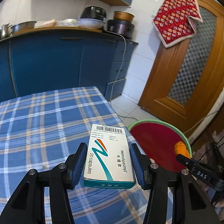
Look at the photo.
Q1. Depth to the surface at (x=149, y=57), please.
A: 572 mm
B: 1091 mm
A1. B

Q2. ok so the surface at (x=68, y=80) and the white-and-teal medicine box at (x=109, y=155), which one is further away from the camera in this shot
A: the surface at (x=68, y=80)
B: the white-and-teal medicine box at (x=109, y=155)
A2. A

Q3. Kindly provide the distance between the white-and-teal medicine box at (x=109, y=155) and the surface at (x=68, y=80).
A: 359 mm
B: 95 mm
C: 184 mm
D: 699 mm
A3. D

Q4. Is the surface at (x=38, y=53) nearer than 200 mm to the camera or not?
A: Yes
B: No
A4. B

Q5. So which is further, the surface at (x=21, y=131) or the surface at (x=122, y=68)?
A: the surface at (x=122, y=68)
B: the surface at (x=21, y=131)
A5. A

